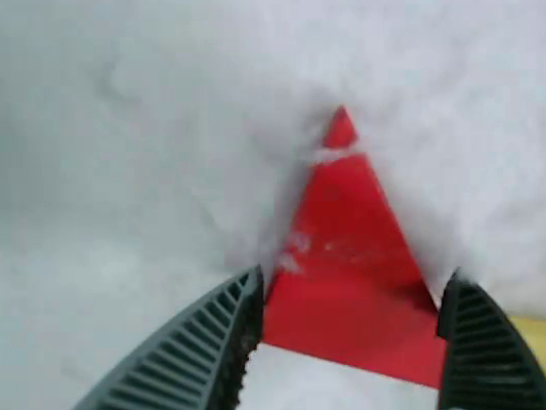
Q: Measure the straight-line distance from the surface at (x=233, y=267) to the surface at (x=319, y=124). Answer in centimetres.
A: 4.6
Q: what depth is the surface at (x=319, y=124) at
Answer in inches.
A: 4.2
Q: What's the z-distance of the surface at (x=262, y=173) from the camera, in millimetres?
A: 114
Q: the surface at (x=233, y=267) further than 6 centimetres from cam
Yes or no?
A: yes
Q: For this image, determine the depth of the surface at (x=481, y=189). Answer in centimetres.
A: 11.4
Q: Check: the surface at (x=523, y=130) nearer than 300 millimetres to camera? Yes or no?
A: yes
